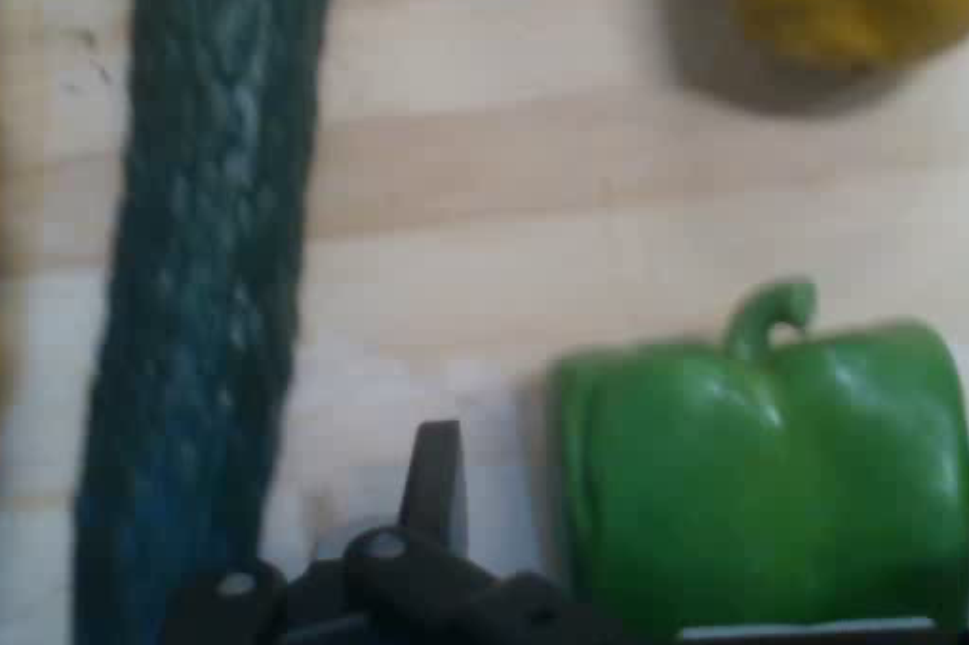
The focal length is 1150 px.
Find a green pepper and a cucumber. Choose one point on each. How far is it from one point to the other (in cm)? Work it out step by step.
Green pepper: pixel (768, 465), depth ≈ 17.9 cm
Cucumber: pixel (216, 254), depth ≈ 20.0 cm
Offset across the image ≈ 9.7 cm
Depth offset = 20.0 − 17.9 = 2.1 cm
Total distance = √(offset across the image² + depth offset²) = √(9.7² + 2.1²) = 9.9 cm
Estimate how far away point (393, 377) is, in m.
0.233
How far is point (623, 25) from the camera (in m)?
0.236
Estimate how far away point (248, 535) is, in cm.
20.5
